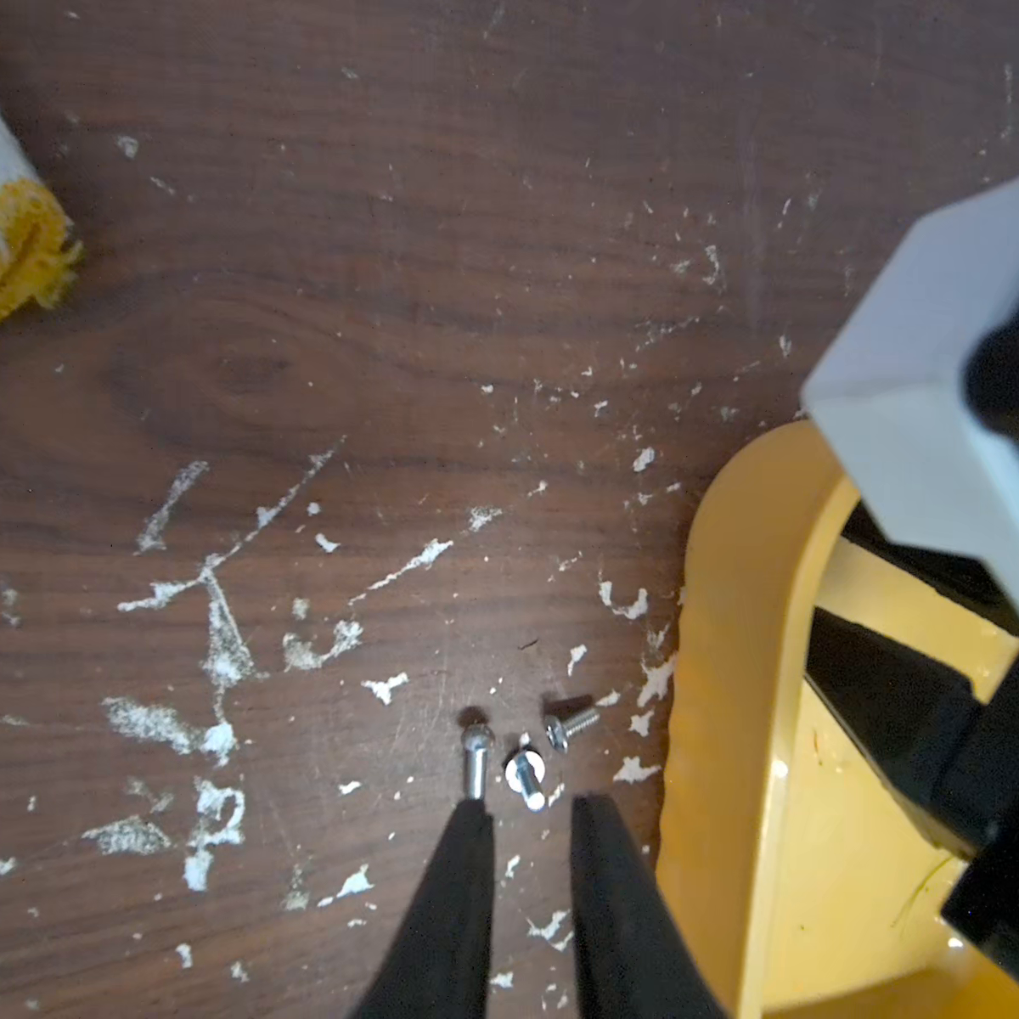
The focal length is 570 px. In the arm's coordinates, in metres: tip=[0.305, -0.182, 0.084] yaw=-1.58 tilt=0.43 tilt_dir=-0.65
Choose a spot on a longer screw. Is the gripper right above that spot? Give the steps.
Longer screw: at (475, 737)
Going straight down, the gripper lands at: (456, 658)
Gap right in the image ≈ 0.005 m
Gap up in the image ≈ -0.022 m
Image right, in the arm's axes = (cos(yaw), sin(yaw)) = (cos(-1.58), sin(-1.58)) = (-0.009, -1.000)
Image up, in the arm's axes = (-sin(yaw), cos(yaw)) = (1.000, -0.009)
Move = gap right * image right + gap up * image up = 0.005 * (-0.009, -1.000) + (-0.022) * (1.000, -0.009) = (-0.022, -0.005) m
Target = tip + move = (0.305, -0.182) + (-0.022, -0.005) = (0.283, -0.187) m
Length of the move = sqrt((-0.022)^2 + (-0.005)^2) = 0.023 m
Lined up (within 0.02 m)? 0.023 >= 0.02, so no
